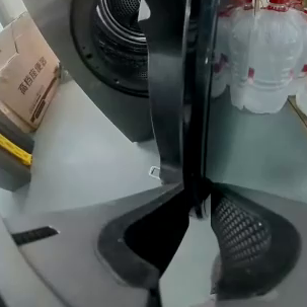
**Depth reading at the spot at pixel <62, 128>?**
108.9 cm.

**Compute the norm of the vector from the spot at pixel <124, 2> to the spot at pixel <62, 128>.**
98.6 cm.

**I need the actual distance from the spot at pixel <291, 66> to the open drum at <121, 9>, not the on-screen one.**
66.4 cm.

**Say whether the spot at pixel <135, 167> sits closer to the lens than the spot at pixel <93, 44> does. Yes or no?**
No.

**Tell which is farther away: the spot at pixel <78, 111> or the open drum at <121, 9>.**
The spot at pixel <78, 111>.

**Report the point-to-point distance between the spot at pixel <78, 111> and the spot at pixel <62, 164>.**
39.7 cm.

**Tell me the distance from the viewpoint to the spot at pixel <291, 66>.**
38.2 cm.

